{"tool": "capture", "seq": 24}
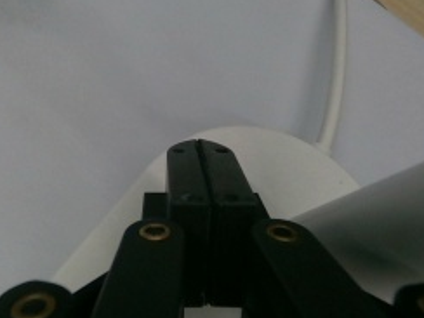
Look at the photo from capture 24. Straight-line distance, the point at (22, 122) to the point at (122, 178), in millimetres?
47
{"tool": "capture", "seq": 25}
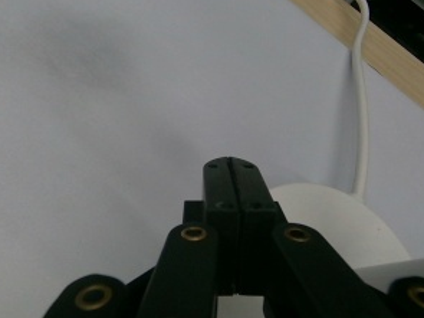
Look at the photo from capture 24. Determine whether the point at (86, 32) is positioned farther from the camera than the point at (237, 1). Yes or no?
No
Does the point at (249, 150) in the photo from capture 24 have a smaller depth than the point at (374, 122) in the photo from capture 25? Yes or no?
Yes
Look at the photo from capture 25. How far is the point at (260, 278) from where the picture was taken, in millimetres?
76
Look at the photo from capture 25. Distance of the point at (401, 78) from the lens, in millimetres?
253
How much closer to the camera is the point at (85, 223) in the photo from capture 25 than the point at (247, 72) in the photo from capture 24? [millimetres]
56
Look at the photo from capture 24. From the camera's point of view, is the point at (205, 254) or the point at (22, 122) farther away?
point at (22, 122)
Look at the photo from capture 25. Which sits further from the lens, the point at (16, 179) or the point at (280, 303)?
point at (16, 179)
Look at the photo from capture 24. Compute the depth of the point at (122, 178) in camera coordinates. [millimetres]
149
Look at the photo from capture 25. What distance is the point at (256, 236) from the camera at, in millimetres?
76
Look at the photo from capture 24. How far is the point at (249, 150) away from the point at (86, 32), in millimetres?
96
